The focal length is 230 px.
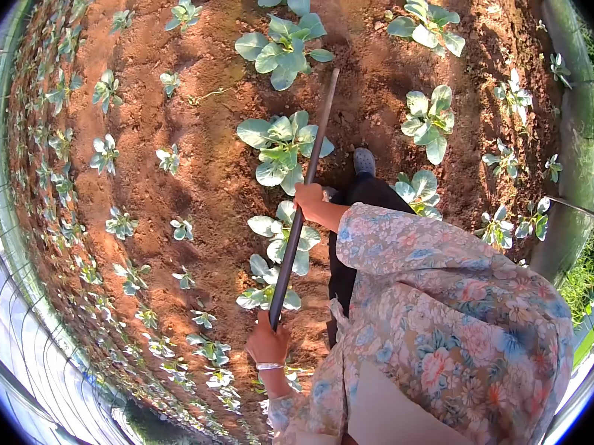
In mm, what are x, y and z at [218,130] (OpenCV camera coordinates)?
(-417, -487, 1087)

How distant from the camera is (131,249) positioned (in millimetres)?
1379

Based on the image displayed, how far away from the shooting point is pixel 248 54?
0.773m

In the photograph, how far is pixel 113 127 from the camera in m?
1.009

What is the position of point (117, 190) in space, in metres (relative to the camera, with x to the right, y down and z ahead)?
(-1.201, -0.197, 1.166)

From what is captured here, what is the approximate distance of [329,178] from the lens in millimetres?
1132

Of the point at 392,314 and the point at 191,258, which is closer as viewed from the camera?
the point at 392,314

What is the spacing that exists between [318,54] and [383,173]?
66.0cm

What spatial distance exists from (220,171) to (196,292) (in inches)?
34.84

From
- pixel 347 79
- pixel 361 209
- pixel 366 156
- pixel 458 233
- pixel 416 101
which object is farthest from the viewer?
pixel 366 156

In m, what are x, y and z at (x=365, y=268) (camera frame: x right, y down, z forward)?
(0.109, 0.073, 0.345)

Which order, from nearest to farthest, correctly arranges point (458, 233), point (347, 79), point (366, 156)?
1. point (458, 233)
2. point (347, 79)
3. point (366, 156)

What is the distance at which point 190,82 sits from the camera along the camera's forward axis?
90.6 centimetres

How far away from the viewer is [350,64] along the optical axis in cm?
87.3

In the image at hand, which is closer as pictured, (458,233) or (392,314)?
(392,314)

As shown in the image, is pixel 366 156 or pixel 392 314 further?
pixel 366 156

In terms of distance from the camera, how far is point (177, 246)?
135.6 cm

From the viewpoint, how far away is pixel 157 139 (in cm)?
110.2

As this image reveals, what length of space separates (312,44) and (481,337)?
1.151m

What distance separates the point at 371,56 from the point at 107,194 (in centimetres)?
199.1

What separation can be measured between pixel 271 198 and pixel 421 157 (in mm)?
798

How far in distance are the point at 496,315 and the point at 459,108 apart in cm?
125.8

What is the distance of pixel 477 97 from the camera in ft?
2.682
